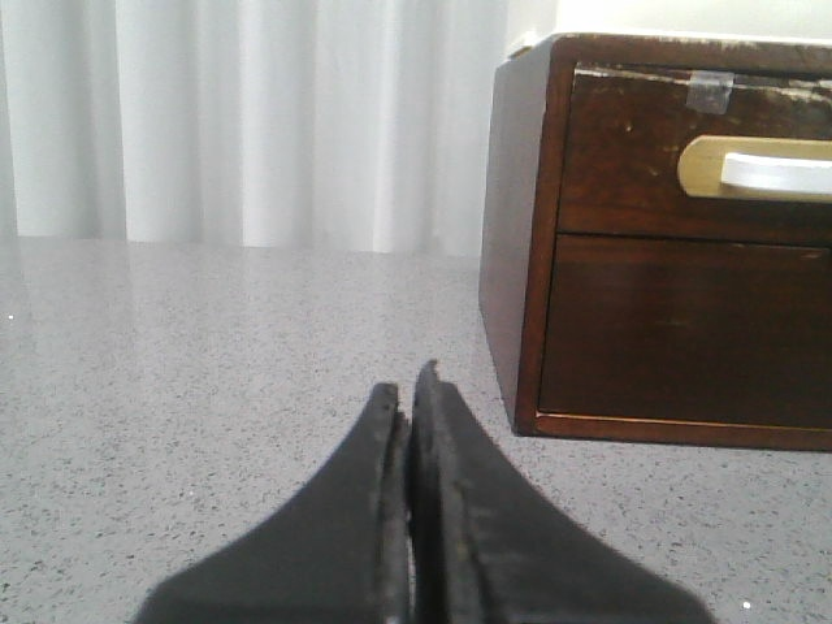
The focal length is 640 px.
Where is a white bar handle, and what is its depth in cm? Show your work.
Pixel: (801, 176)
Edge pixels: (775, 191), (778, 157)
Apparent size = √((778 - 775)² + (191 - 157)²) = 34 px
Actual size ≈ 1.5 cm
Distance from the camera = focal length · actual size / apparent size = 640 · 1.5 / 34 = 28.2 cm
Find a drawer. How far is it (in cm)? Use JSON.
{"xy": [633, 113], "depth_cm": 31.2}
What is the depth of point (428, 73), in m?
0.72
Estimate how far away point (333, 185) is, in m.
0.76
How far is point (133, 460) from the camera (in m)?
0.32
